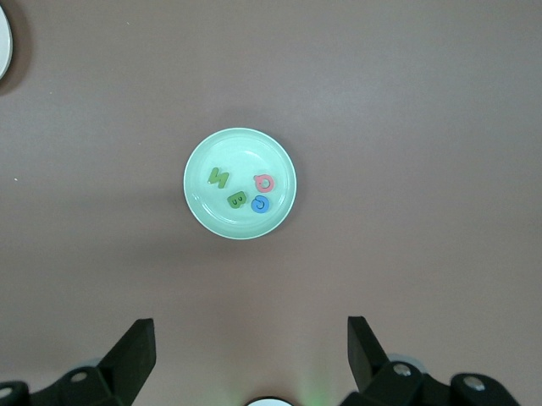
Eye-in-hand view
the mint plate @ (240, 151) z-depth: 58.5 centimetres.
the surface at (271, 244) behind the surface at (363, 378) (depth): 49.9 centimetres.
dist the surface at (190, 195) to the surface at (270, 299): 25.6 centimetres.
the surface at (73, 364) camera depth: 68.0 centimetres.
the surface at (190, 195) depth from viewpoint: 58.0 centimetres.
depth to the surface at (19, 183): 60.6 centimetres.
